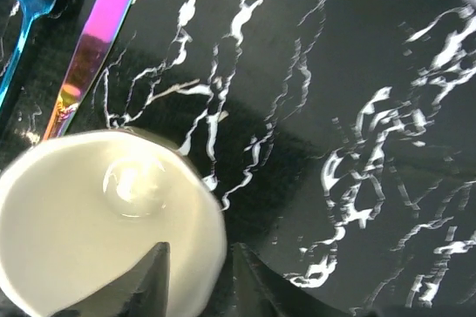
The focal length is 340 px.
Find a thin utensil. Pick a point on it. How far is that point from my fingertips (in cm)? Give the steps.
Where the fingertips would meet: at (199, 251), depth ≈ 14.9 cm
Thin utensil: at (110, 9), depth ≈ 20.7 cm
Ahead = object depth - fingertip depth = 20.7 - 14.9 = 5.8 cm
Right of the fingertips ≈ -5.6 cm
Down from the fingertips ≈ -14.0 cm
Total distance = √(ahead² + right² + down²) = √(5.8² + (-5.6)² + (-14.0)²) = 16.2 cm
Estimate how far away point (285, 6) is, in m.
0.213
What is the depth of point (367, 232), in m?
0.248
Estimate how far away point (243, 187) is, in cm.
23.6
